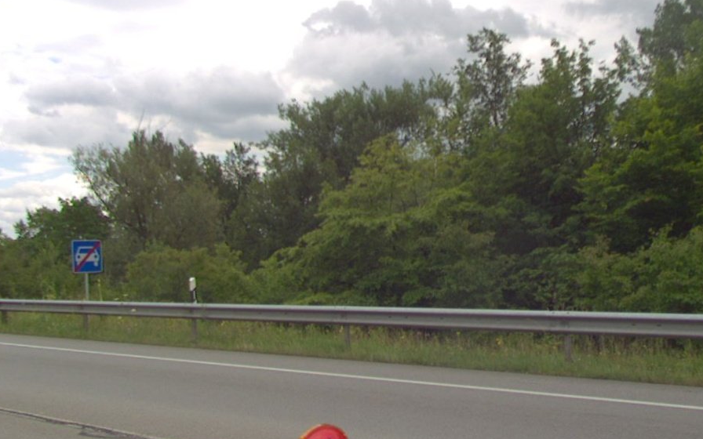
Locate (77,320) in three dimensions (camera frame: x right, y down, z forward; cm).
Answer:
(-631, 227, 1825)

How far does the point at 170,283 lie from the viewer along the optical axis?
22.8 metres

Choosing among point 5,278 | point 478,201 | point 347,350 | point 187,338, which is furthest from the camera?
point 5,278

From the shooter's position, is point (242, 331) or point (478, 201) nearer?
point (242, 331)

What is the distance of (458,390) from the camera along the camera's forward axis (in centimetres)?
906

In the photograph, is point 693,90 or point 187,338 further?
point 187,338

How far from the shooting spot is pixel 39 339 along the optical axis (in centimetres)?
1825

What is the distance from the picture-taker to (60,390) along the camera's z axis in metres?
9.96

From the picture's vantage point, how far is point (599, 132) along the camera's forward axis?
18.7 m

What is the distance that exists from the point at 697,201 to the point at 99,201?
39625 mm

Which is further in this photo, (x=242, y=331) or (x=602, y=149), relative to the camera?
(x=602, y=149)

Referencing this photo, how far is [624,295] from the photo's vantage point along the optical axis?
13856 mm

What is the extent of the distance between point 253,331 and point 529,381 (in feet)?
27.8

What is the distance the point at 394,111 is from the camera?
7405cm

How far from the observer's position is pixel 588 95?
18932 millimetres

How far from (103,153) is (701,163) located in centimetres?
3731

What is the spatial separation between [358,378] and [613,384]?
328 cm

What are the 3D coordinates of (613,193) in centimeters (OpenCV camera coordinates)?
(536, -52, 1582)

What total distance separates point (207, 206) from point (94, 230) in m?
7.10

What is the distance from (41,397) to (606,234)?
12242mm

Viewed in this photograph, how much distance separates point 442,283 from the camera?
1670 centimetres

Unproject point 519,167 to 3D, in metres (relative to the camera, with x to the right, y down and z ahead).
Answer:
(4.12, -1.23, 19.11)

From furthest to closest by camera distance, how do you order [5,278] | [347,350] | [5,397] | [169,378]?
[5,278] > [347,350] > [169,378] > [5,397]
